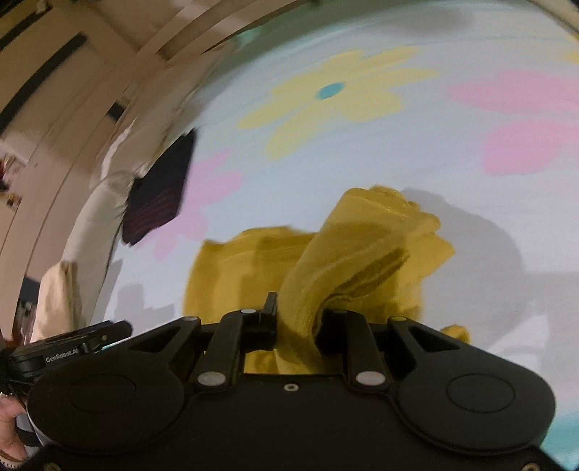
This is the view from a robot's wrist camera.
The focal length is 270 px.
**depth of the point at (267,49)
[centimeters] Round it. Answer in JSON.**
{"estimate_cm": 63}

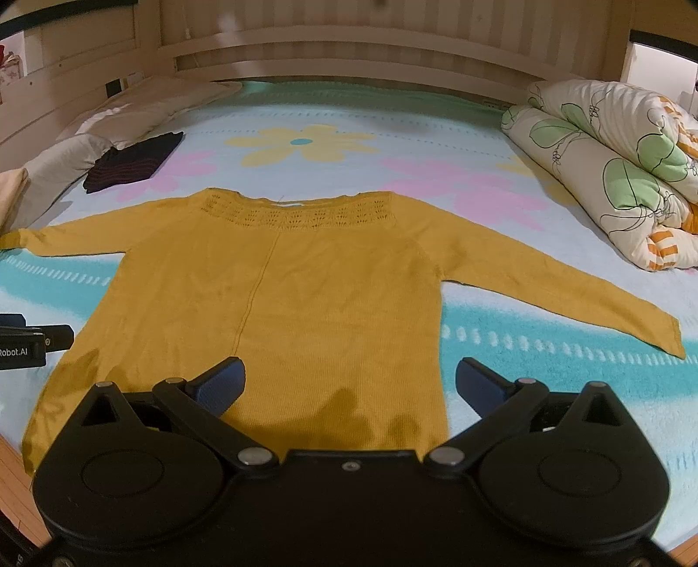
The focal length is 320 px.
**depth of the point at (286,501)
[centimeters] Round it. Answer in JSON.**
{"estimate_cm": 5}

